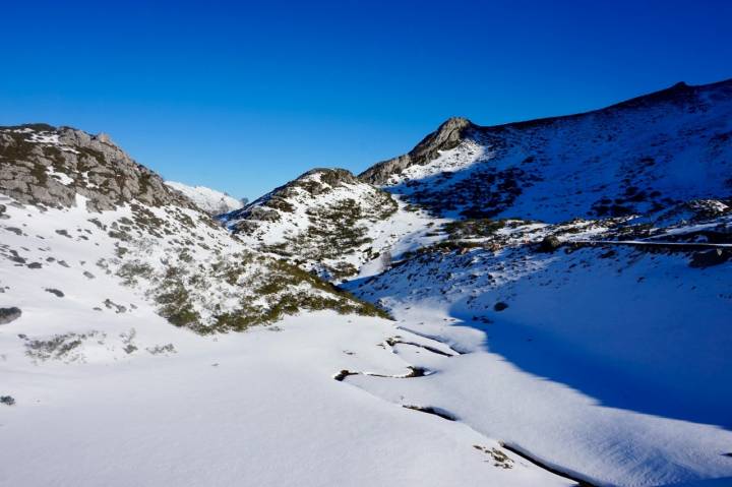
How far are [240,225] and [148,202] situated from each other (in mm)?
37752

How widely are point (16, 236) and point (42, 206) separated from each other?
410cm

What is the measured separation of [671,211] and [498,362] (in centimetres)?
3308

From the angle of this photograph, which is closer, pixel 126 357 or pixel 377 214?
pixel 126 357

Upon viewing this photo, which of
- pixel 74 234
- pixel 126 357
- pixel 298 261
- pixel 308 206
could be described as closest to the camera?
pixel 126 357

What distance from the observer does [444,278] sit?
128ft

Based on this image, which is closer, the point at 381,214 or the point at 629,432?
the point at 629,432

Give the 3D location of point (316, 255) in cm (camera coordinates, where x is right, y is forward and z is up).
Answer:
(-738, 5825, -183)

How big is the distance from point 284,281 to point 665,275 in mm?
24877

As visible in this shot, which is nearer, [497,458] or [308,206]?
[497,458]

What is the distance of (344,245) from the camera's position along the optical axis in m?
62.5

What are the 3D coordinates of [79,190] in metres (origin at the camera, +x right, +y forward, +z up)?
(-18.78, 25.53, 3.47)

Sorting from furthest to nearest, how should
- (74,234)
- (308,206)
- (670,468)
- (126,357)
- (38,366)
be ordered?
(308,206) > (74,234) > (126,357) > (38,366) > (670,468)

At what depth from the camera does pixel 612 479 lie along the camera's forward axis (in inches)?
436

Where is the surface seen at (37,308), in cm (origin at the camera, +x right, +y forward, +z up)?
(-1296, 1534, -256)

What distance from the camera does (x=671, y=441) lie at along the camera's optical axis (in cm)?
1227

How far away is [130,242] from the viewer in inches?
955

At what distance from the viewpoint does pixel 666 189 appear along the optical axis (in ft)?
247

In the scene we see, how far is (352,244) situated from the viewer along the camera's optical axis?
6284cm

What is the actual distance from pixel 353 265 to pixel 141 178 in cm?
2962

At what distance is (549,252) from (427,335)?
16158 mm

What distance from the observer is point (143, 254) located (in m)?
23.8

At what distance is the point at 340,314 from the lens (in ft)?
92.9
